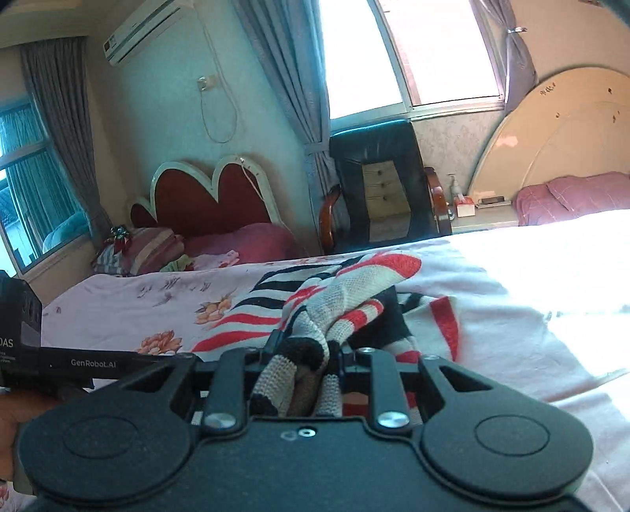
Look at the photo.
pixel 286,106 camera range:
1.36 m
pixel 490,148/pixel 435,290 farther from lens:
pixel 490,148
estimated 3D distance, pixel 474,320 to pixel 458,164:
1.41 m
proximity winner pixel 479,229 vs pixel 458,164:
pixel 479,229
closer to viewer pixel 474,320 vs pixel 126,145:
pixel 474,320
